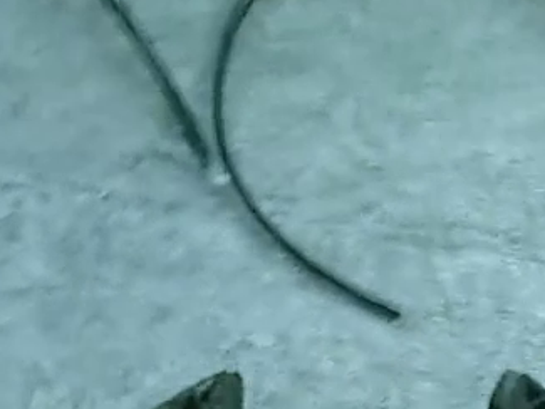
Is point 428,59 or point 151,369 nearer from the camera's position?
point 151,369

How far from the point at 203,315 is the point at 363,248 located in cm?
5.4

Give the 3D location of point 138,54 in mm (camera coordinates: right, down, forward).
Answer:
(-41, -46, 240)

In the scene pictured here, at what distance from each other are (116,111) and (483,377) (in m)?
0.14

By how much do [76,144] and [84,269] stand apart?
1.49 inches

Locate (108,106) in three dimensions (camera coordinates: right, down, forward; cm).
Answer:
(-5.0, -3.0, 23.6)

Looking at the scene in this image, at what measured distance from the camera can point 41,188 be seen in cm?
22.9

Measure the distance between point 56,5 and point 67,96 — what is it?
2.9cm

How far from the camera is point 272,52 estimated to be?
0.24 m

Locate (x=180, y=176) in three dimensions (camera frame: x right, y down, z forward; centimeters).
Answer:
(-2.8, -0.8, 23.4)

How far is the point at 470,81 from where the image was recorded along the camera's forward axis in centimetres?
25.0

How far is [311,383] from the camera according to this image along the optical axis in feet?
0.74

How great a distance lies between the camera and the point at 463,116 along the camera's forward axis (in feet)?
0.81

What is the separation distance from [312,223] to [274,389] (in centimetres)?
5.2

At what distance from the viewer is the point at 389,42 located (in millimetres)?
249

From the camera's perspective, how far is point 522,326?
0.24m

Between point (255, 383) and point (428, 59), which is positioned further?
point (428, 59)

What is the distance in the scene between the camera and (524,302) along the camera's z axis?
0.781ft

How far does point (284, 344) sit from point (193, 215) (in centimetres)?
4.8

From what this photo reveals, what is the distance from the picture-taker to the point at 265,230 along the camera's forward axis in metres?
0.23
